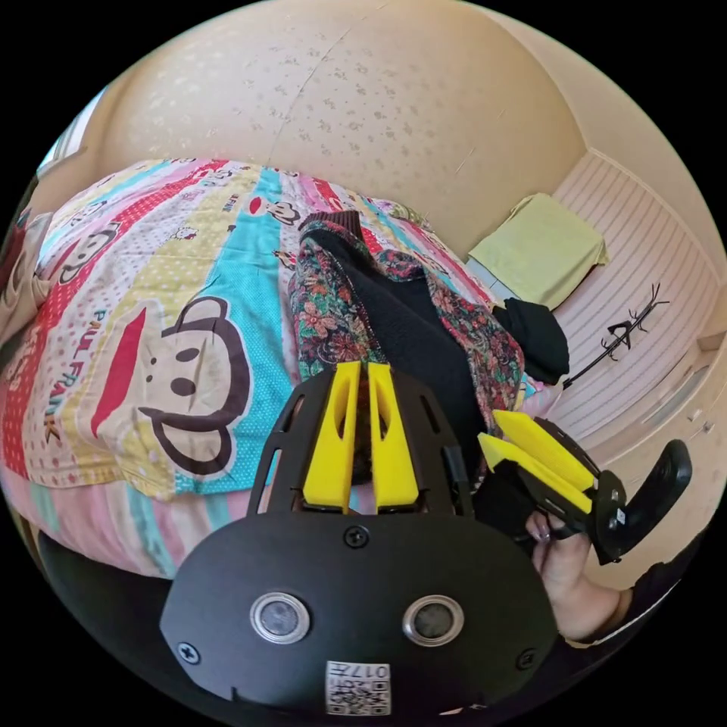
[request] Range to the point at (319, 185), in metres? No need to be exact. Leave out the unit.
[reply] 1.02
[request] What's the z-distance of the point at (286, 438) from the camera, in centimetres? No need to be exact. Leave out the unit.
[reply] 8
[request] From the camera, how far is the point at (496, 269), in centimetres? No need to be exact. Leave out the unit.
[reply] 186
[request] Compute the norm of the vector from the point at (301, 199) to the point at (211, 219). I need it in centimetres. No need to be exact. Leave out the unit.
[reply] 57
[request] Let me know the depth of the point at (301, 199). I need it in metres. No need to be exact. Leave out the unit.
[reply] 0.74
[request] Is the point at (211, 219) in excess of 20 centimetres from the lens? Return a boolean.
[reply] true
